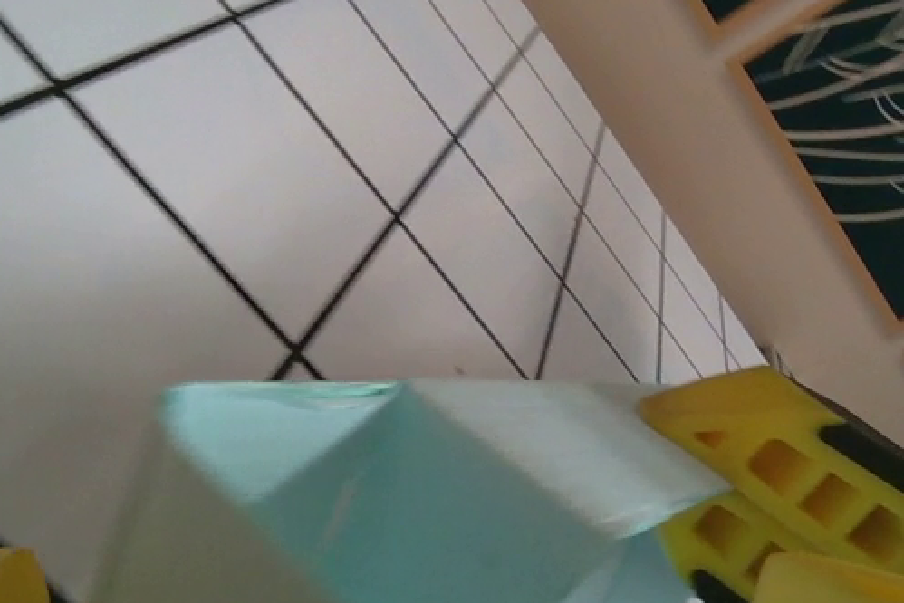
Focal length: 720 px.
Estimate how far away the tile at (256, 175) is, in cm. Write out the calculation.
Real size: about 9.4 cm
Edge pixels: (155, 60), (344, 275)
Size in the image = sqrt((344 - 155)^2 + (275 - 60)^2) = 286 px
Depth = focal length * real size / size in the image = 720 * 9.4 / 286 = 23.7 cm
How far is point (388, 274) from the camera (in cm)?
27.8
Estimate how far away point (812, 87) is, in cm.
62.3
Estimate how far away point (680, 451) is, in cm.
15.8
